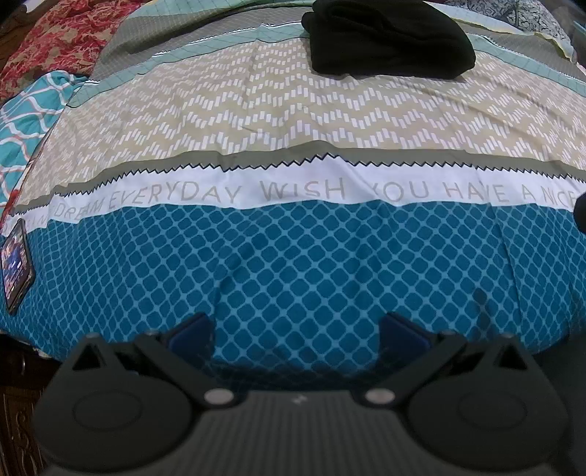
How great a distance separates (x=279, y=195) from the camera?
0.21m

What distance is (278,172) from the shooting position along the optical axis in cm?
21.8

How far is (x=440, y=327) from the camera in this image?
14.6 centimetres

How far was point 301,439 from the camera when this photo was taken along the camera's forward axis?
4.6 cm

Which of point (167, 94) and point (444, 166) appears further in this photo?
point (167, 94)

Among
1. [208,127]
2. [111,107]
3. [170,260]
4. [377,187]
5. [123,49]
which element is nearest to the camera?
[170,260]

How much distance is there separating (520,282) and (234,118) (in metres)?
0.29

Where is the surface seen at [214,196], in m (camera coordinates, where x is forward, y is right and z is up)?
(0.213, -0.070, 0.045)

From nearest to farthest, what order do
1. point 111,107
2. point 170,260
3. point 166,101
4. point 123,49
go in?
1. point 170,260
2. point 166,101
3. point 111,107
4. point 123,49

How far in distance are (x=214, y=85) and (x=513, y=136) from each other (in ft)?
1.17

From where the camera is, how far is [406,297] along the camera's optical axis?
0.520 feet

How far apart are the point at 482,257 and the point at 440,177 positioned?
77 millimetres

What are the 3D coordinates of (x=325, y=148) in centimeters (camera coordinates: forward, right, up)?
(21.7, 2.1, 8.6)

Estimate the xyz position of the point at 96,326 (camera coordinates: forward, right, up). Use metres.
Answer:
(0.166, -0.162, -0.060)

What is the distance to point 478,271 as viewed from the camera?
0.16 meters

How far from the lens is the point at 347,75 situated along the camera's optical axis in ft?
0.91

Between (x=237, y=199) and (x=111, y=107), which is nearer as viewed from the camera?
(x=237, y=199)

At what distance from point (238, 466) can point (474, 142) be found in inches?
11.69

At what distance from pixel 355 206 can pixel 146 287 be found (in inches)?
6.45

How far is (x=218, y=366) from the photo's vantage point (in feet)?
0.51

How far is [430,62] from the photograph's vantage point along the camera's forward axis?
25.2 cm

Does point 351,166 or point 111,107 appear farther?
point 111,107

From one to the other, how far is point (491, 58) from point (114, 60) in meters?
0.82
